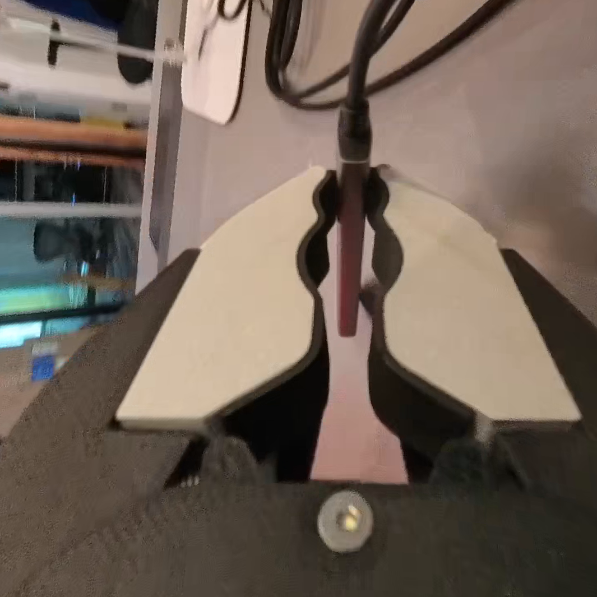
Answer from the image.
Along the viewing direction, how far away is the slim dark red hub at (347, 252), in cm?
About 12.9 centimetres.
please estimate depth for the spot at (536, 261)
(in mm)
About 119 millimetres.
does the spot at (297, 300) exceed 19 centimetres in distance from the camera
No.
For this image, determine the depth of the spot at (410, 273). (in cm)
About 8.6 centimetres.
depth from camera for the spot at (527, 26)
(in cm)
About 10.9 centimetres.
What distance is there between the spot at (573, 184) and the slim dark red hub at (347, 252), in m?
About 0.063 metres.
